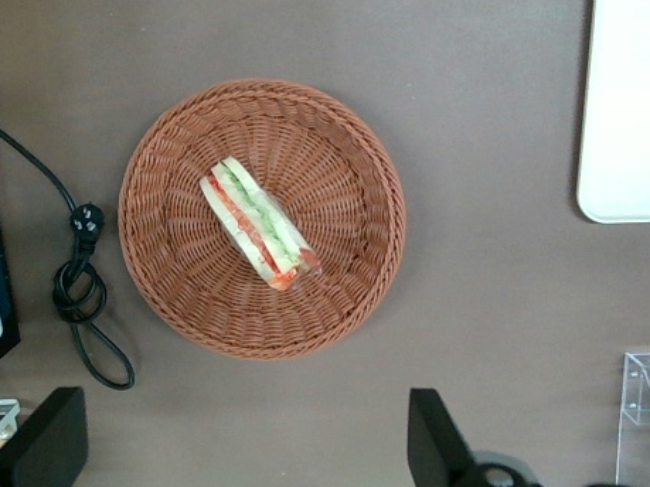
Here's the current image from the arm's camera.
> Quick sanity check: is the sandwich closer than 20 cm to the end effector tips?
nope
> Quick sanity check: is the reddish-brown wicker basket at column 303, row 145 closer than 25 cm to the end effector tips?
nope
